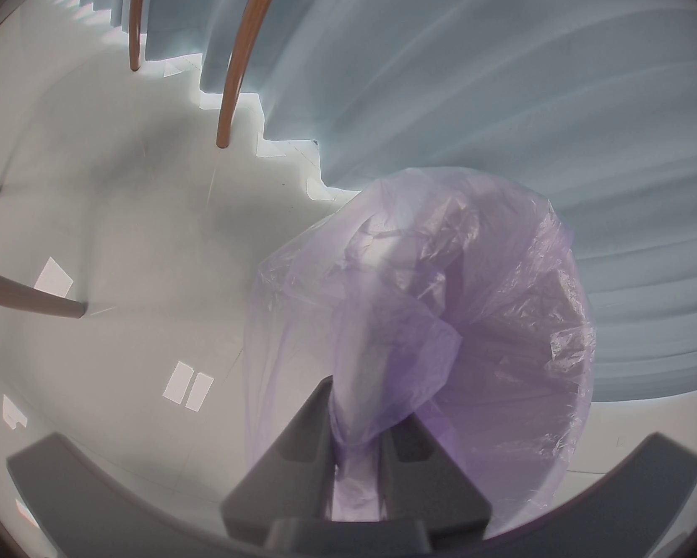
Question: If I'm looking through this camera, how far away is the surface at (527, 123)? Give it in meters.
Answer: approximately 0.246 m

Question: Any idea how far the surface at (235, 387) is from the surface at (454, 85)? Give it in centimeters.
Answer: approximately 60.9 cm

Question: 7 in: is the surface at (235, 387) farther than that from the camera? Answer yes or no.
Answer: yes

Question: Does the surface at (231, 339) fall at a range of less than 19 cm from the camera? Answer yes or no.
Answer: no

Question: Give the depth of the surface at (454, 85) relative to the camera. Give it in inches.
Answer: approximately 8.1 in

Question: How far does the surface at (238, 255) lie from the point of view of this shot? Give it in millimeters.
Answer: approximately 401 mm

